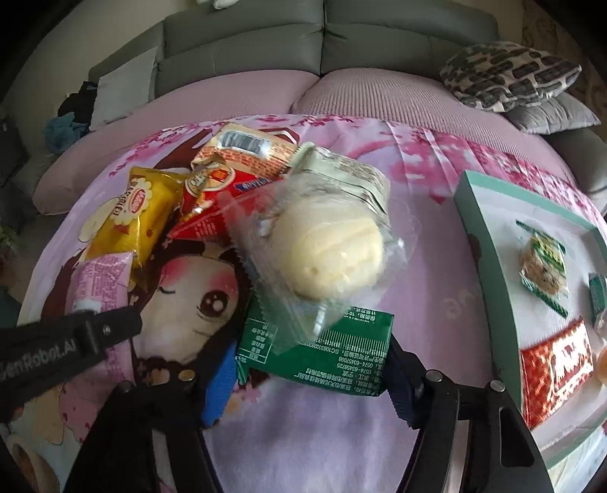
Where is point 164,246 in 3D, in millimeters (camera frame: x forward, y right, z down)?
(165, -116, -17)

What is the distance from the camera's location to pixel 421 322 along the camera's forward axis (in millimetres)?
122

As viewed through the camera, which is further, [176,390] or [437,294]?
[437,294]

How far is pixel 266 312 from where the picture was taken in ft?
0.338

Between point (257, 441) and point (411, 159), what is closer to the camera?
point (257, 441)

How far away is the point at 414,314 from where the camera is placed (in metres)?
0.125

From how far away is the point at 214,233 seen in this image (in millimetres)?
130

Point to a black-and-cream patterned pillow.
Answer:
[508, 76]

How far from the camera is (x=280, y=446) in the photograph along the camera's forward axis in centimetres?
9.1

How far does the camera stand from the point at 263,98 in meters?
0.400

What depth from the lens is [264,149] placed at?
155 mm

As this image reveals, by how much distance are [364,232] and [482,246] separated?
0.098 metres

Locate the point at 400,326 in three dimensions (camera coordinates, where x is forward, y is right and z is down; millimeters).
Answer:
(122, 53, 33)

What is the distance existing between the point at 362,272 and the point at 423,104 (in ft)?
1.376

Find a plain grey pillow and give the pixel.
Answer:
(550, 116)

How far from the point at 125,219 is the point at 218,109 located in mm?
392

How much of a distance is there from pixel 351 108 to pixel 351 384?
39.6 cm

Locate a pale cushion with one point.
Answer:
(121, 85)

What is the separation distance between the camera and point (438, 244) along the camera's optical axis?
0.151 meters
